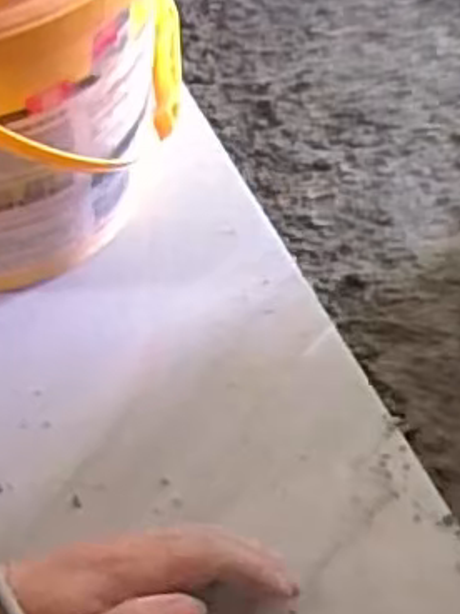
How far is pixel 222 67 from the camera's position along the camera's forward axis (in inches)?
32.69

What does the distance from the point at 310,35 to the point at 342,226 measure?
200mm

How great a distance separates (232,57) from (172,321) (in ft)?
1.039

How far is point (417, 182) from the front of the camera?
78.1 centimetres

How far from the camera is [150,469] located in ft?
1.809

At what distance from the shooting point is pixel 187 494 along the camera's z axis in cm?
54.6

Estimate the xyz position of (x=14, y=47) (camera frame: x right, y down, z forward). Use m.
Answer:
(-0.095, -0.114, 0.432)

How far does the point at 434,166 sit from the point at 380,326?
15.7cm

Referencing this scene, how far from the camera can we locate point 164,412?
57.1 centimetres

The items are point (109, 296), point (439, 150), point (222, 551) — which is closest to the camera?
point (222, 551)

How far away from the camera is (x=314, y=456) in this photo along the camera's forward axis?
1.856ft

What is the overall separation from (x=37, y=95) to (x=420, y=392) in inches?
13.53

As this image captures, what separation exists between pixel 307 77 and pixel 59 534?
462 mm

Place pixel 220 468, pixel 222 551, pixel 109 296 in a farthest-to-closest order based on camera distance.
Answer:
pixel 109 296 > pixel 220 468 > pixel 222 551

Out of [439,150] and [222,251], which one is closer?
[222,251]

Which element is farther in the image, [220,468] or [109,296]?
[109,296]

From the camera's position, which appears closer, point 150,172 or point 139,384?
point 139,384

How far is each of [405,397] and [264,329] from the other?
129mm

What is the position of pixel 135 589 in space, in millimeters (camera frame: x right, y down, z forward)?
(-43, 128, 444)

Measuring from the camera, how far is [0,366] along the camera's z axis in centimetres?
58.1

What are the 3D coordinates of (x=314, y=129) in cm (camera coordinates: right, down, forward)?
(6.6, -14.1, 80.3)

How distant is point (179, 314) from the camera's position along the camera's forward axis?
1.997 ft

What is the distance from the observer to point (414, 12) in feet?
2.881
